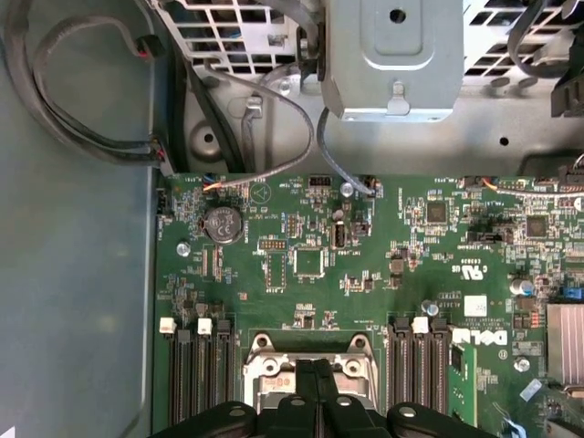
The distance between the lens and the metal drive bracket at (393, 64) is 13.0cm.
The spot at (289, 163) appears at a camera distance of 19.0cm.
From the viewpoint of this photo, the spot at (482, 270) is 20.7cm away.
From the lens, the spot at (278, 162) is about 22.7cm away.
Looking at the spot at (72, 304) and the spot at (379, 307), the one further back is the spot at (379, 307).
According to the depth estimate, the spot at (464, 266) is 20.7cm from the camera.
